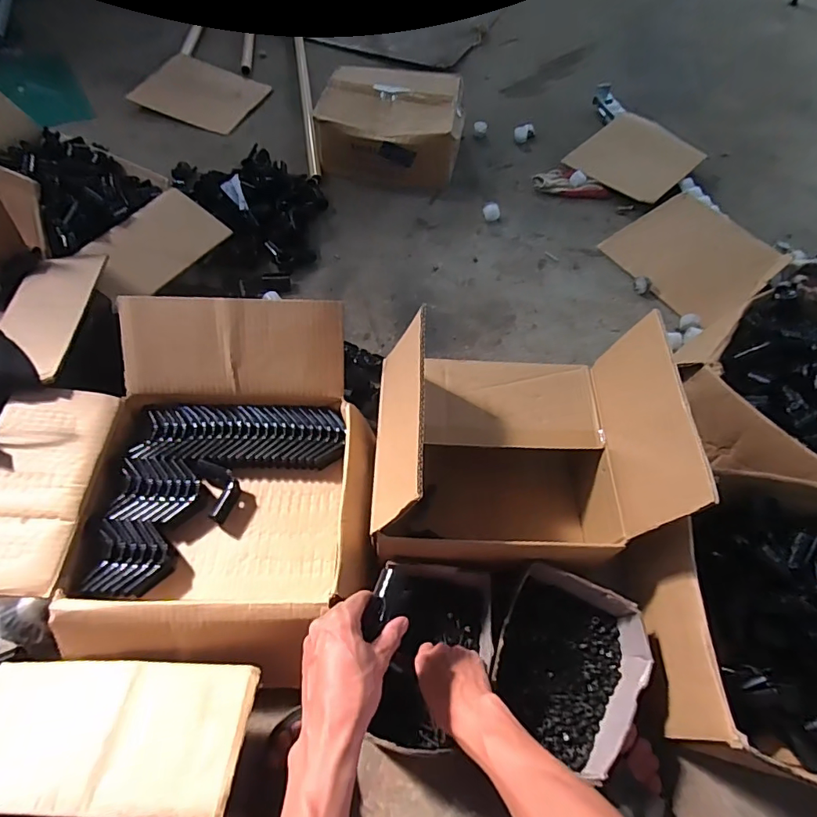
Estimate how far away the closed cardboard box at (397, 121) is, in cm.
118.0
